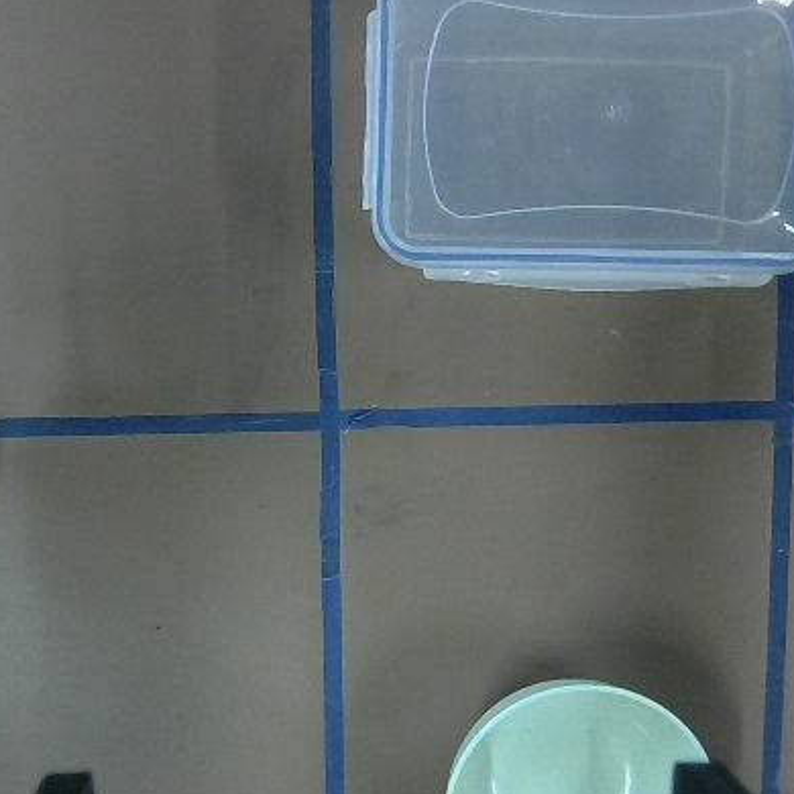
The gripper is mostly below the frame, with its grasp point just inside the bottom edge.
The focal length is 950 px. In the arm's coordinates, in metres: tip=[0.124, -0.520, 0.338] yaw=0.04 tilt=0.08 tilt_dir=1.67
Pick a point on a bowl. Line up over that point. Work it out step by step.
Bowl: at (562, 774)
Where the gripper would land: (336, 535)
Gap right in the picture ≈ 0.118 m
Gap up in the picture ≈ -0.130 m
Picture right, in the arm's axes = (cos(yaw), sin(yaw)) = (cos(0.04), sin(0.04)) = (0.999, 0.040)
Picture up, in the arm's axes = (-sin(yaw), cos(yaw)) = (-0.040, 0.999)
Move = gap right × picture right + gap up × picture up = 0.118 × (0.999, 0.040) + (-0.130) × (-0.040, 0.999) = (0.123, -0.125) m
New position = tip + move = (0.124, -0.520) + (0.123, -0.125) = (0.247, -0.645) m
Length of the move = √(0.123² + (-0.125)²) = 0.175 m
Lined up before moving (within 0.02 m)? 0.175 ≥ 0.02, so no
